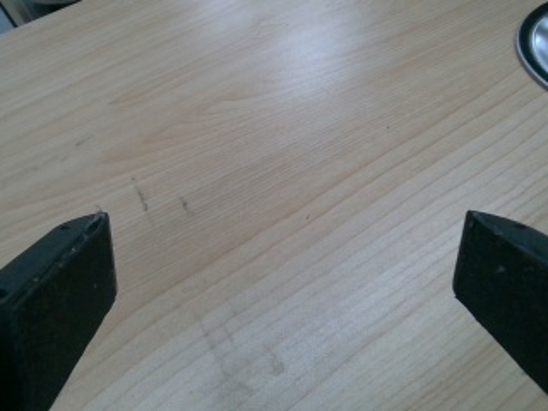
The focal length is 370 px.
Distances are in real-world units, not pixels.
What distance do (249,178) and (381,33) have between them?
0.17 m

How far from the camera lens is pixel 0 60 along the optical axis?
323mm

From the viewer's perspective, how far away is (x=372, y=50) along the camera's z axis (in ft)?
0.91

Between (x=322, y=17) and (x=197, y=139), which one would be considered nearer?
(x=197, y=139)

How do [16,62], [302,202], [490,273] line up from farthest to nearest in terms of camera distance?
[16,62], [302,202], [490,273]

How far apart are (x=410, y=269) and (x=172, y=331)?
0.12 m

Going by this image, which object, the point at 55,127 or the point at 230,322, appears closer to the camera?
the point at 230,322

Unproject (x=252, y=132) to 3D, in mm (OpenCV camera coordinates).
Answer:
(-14, -47, 241)

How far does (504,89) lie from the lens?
24.3 cm

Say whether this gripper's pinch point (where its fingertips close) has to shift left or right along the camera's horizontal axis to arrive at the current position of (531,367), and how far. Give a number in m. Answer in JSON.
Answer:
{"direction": "right", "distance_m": 0.050}

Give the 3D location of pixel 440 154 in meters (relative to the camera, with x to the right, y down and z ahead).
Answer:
(0.094, -0.029, 0.218)

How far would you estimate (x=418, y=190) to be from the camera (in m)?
0.20

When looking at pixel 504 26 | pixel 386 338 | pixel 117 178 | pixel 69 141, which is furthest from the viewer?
pixel 504 26

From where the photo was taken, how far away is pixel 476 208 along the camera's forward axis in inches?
7.74

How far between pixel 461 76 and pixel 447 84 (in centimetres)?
1.3

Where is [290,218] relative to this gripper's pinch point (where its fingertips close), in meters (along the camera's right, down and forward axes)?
(0.008, -0.001, 0.088)

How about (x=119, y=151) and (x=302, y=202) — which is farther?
(x=119, y=151)

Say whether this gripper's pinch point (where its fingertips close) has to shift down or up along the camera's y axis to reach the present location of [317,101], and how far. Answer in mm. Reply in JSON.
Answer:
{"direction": "up", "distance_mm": 77}

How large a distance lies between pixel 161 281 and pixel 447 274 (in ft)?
0.45

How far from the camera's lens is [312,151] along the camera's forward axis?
0.23m

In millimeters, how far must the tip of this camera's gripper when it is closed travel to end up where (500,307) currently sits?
59

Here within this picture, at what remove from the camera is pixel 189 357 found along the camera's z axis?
164 mm

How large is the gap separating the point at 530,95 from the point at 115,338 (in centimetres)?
27.4

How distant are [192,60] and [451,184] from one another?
0.683 ft

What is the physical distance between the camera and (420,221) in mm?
194

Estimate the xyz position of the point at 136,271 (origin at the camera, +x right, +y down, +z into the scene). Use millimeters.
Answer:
(-73, 35, 191)

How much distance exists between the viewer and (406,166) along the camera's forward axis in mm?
215
